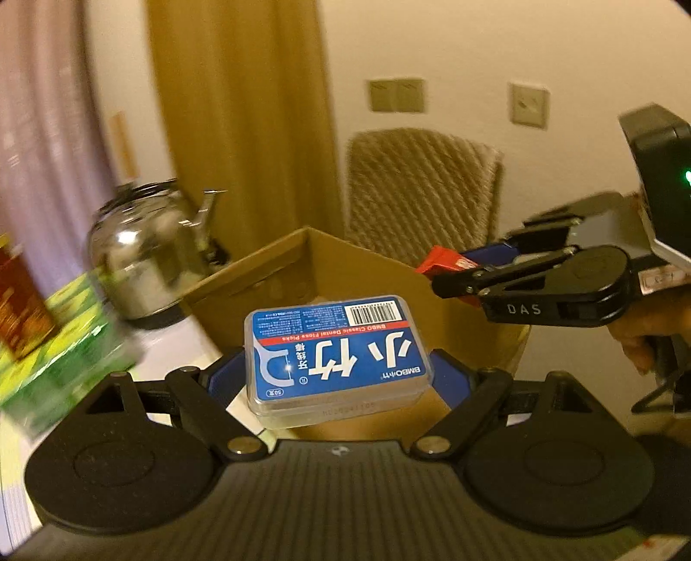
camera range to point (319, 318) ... 15 cm
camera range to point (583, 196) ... 52 cm
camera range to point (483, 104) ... 58 cm
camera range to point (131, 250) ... 44 cm
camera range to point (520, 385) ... 8 cm
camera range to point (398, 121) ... 75 cm
